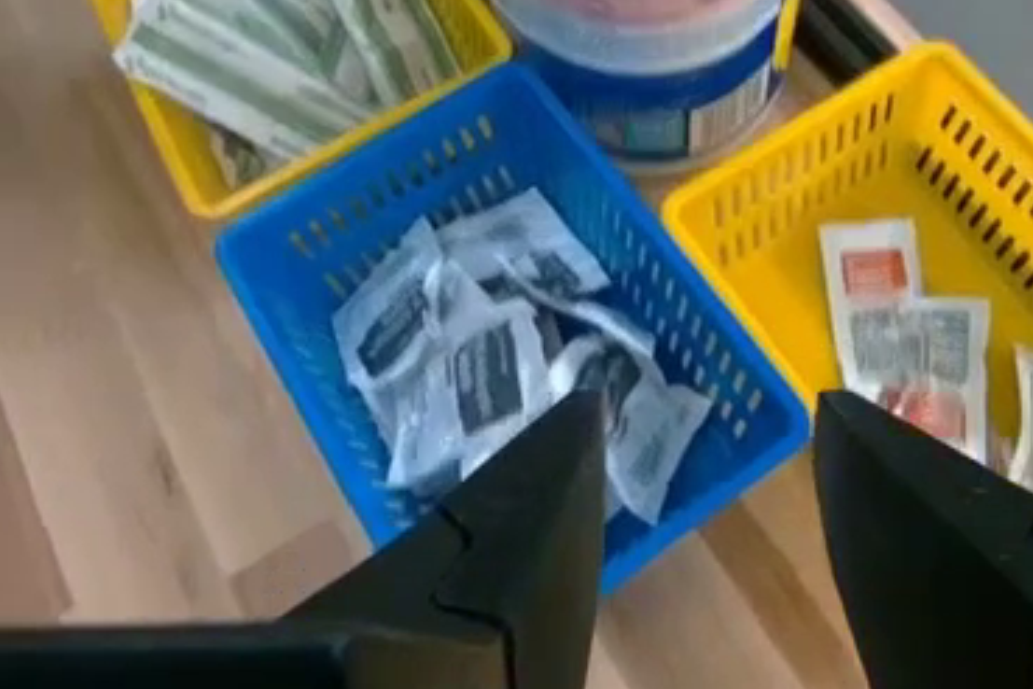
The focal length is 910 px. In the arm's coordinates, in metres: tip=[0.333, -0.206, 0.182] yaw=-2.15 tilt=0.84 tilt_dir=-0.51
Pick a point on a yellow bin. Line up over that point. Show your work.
Yellow bin: at (984, 326)
Spot straight below the gripper: (712, 614)
Gap right in the image ≈ 0.092 m
Gap up in the image ≈ 0.088 m
Image right, in the arm's axes = (cos(yaw), sin(yaw)) = (cos(-2.15), sin(-2.15)) = (-0.547, -0.837)
Image up, in the arm's axes = (-sin(yaw), cos(yaw)) = (0.837, -0.547)
Move = gap right × image right + gap up × image up = 0.092 × (-0.547, -0.837) + 0.088 × (0.837, -0.547) = (0.023, -0.125) m
Goal = tip + move = (0.333, -0.206) + (0.023, -0.125) = (0.356, -0.331) m
Length of the move = √(0.023² + (-0.125)²) = 0.127 m
Lined up to begin with (within 0.02 m)? 0.127 ≥ 0.02, so no
